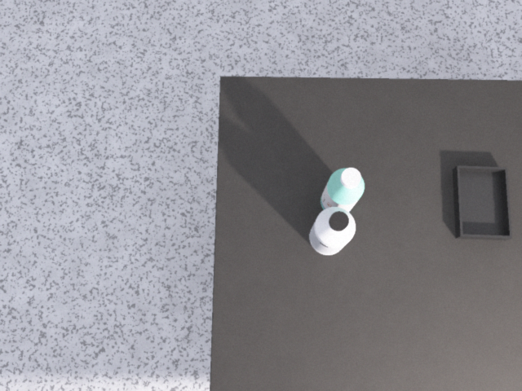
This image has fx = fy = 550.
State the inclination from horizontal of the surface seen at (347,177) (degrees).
0
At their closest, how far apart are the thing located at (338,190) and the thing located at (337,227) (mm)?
7
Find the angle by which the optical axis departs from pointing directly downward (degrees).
14
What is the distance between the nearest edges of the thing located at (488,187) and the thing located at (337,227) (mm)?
200
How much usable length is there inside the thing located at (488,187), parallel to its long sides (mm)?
123
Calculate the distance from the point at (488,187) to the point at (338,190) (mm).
326
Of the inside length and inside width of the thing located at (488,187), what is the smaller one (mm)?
83
